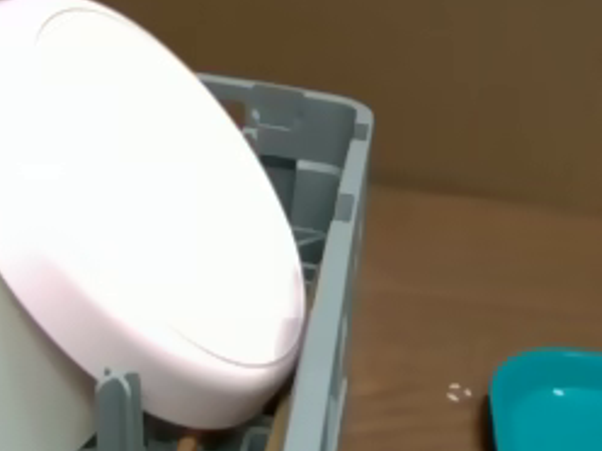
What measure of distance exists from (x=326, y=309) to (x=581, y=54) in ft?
1.278

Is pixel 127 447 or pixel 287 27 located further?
pixel 287 27

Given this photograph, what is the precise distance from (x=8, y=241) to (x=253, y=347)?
95 mm

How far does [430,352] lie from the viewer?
421 millimetres

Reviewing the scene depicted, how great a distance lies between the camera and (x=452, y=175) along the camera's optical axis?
613 millimetres

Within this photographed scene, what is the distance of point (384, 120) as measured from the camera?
0.599 metres

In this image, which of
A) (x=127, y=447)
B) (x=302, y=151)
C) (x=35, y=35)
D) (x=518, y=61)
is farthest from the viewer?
(x=518, y=61)

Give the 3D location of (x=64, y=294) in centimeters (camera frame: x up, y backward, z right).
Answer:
(-2.1, -24.2, -6.7)

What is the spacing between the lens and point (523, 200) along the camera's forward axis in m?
0.616

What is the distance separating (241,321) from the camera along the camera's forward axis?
30.0 centimetres

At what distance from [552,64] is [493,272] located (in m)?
0.169

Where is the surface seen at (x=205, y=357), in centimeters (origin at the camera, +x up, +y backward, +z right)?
(-4.4, -26.9, -3.1)

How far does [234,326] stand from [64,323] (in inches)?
2.63

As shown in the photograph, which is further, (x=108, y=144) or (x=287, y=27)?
(x=287, y=27)

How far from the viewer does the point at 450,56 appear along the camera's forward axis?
0.571 metres

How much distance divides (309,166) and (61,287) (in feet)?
0.811

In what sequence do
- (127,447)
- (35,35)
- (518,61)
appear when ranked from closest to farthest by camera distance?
(127,447)
(35,35)
(518,61)

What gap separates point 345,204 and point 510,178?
31.2 cm

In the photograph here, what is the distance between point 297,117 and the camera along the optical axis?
46.4cm

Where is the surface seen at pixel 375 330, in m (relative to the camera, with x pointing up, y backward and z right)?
(-0.059, -0.437, 0.042)

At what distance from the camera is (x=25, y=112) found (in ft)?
0.838

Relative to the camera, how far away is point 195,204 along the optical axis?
0.322m
